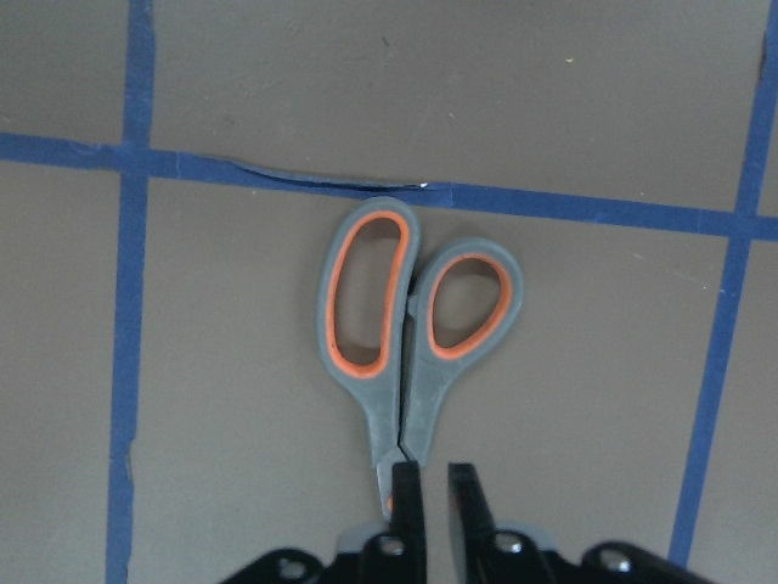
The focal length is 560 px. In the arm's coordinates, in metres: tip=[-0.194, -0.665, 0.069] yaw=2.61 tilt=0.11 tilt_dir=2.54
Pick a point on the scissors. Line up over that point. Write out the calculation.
Scissors: at (401, 437)
Spot straight below the gripper: (404, 419)
Gap right in the image ≈ -0.002 m
Gap up in the image ≈ -0.008 m
Image right, in the arm's axes = (cos(yaw), sin(yaw)) = (cos(2.61), sin(2.61)) = (-0.862, 0.507)
Image up, in the arm's axes = (-sin(yaw), cos(yaw)) = (-0.507, -0.862)
Move = gap right × image right + gap up × image up = -0.002 × (-0.862, 0.507) + (-0.008) × (-0.507, -0.862) = (0.006, 0.006) m
Goal = tip + move = (-0.194, -0.665) + (0.006, 0.006) = (-0.188, -0.659) m
Distance to move = √(0.006² + 0.006²) = 0.008 m
Lined up before the move (within 0.02 m)? 0.008 < 0.02, so yes
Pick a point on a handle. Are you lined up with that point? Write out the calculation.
Handle: at (435, 364)
Spot straight below the gripper: (404, 419)
Gap right in the image ≈ 0.012 m
Gap up in the image ≈ 0.022 m
Image right, in the arm's axes = (cos(yaw), sin(yaw)) = (cos(2.61), sin(2.61)) = (-0.862, 0.507)
Image up, in the arm's axes = (-sin(yaw), cos(yaw)) = (-0.507, -0.862)
Move = gap right × image right + gap up × image up = 0.012 × (-0.862, 0.507) + 0.022 × (-0.507, -0.862) = (-0.021, -0.013) m
Goal = tip + move = (-0.194, -0.665) + (-0.021, -0.013) = (-0.215, -0.678) m
Distance to move = √((-0.021)² + (-0.013)²) = 0.025 m
Lined up (within 0.02 m)? 0.025 ≥ 0.02, so no
